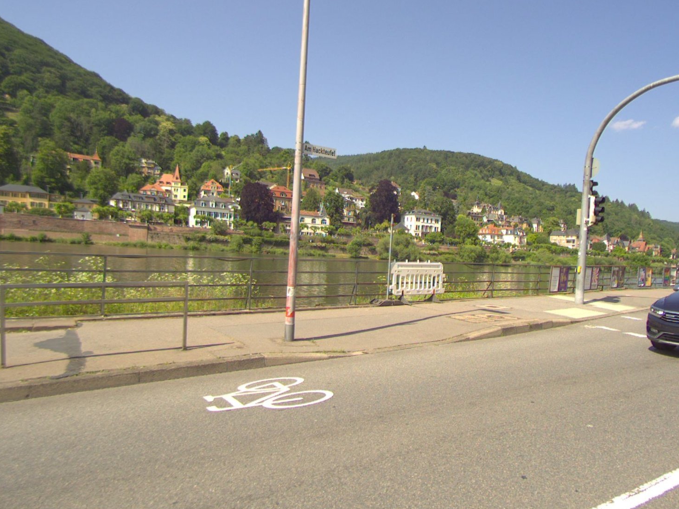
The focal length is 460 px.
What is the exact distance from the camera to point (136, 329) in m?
7.31

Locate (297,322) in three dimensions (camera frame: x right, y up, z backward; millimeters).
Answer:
(-767, -1196, -8420)

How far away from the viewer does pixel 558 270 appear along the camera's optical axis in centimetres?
1673

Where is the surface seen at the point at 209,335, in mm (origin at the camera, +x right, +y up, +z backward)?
(-1975, -1184, -6991)

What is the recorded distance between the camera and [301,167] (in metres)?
7.09

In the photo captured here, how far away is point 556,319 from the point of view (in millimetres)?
10385

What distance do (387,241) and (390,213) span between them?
68 cm

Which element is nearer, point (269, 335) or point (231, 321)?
point (269, 335)

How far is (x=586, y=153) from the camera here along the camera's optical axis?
14.0 m

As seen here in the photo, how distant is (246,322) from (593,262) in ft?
52.9

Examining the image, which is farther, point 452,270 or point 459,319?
point 452,270

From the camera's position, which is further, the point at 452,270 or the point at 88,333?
the point at 452,270

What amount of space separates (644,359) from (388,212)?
623cm

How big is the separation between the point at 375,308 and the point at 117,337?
220 inches

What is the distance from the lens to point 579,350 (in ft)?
24.0

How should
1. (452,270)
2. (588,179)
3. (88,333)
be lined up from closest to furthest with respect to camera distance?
(88,333) → (452,270) → (588,179)

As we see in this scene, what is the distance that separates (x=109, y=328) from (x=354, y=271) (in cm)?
549

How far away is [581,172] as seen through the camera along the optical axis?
555 inches

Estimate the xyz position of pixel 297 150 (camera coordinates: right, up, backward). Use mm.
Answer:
(-636, 1524, -7000)

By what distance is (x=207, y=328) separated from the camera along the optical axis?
7625 millimetres

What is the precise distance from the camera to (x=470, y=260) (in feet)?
44.8

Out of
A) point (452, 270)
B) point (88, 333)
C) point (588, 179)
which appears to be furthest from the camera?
point (588, 179)

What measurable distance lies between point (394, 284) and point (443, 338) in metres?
3.77
